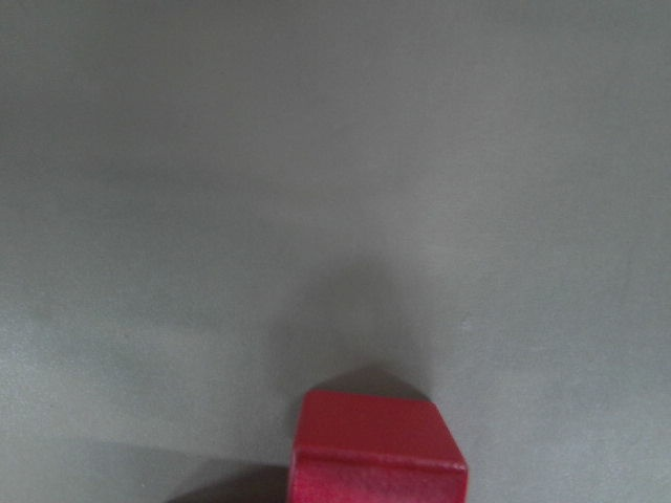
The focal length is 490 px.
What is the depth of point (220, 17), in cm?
17.8
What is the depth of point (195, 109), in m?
0.180
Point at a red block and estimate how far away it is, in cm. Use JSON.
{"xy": [364, 450], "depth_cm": 13.9}
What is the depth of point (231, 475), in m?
0.189
